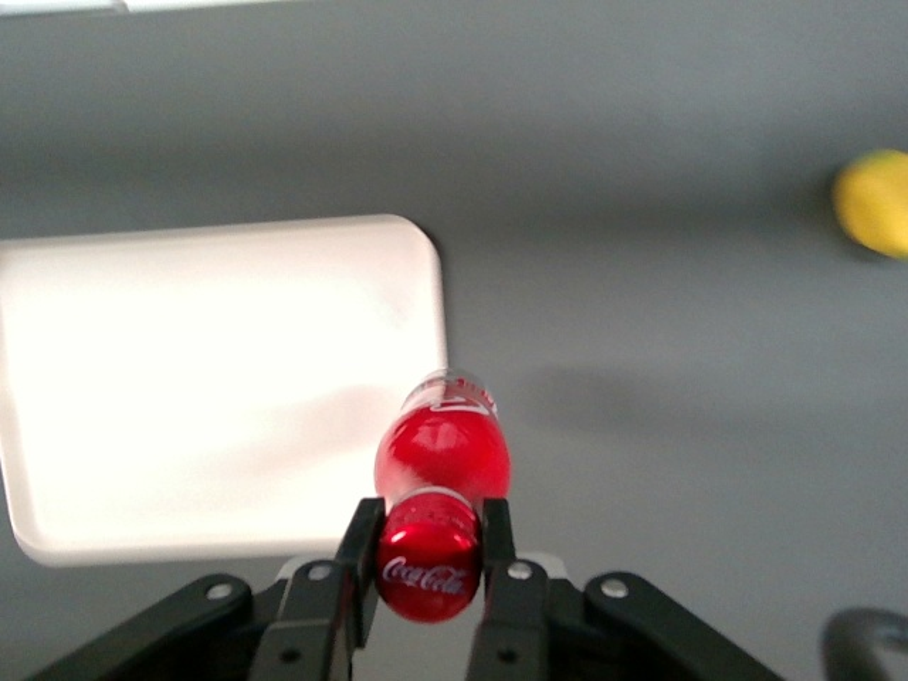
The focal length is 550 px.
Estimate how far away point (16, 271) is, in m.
0.434
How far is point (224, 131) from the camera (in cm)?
42.2
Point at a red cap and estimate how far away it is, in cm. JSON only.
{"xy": [430, 561], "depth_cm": 12.5}
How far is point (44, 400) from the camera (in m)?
0.444
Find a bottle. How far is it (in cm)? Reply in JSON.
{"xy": [443, 460], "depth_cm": 17.0}
